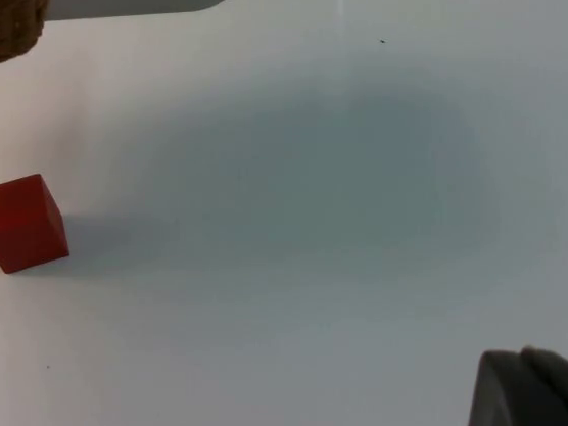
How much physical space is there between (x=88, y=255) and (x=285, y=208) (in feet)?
0.54

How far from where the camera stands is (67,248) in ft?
1.64

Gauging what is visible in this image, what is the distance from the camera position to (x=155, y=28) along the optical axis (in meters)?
0.71

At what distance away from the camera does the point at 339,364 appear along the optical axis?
42.3 cm

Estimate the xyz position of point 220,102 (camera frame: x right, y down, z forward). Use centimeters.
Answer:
(-6.3, -10.9, 61.8)

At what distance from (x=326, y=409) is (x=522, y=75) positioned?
0.40 metres

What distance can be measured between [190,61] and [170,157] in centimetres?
14.6

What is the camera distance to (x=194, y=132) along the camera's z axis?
591mm

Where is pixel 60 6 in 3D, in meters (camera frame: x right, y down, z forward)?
(-0.279, -0.258, 0.791)

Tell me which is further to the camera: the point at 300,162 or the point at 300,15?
the point at 300,15

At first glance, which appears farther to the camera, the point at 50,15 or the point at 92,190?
the point at 50,15

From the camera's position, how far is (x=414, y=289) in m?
0.46

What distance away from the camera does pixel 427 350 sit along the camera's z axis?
0.43m

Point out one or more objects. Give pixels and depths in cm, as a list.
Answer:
- cube (21, 224): 45.7 cm

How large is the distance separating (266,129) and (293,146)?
0.04 m

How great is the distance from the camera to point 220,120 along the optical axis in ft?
1.97

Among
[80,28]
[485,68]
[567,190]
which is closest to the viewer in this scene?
[567,190]

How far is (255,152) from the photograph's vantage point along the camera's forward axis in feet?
1.86
